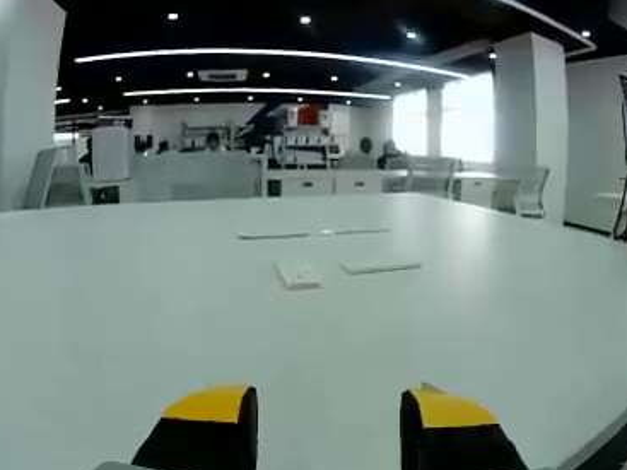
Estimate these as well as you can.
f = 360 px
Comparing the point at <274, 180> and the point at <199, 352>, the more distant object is the point at <274, 180>.
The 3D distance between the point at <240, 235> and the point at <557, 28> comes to 4.82 m.
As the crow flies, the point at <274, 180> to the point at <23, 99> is 2.27 m.
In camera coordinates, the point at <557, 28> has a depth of 3.20 m.
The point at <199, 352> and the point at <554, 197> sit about 4.61 m from each other.
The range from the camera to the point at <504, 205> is 3.21 m.
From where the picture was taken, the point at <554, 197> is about 3.70 m away.
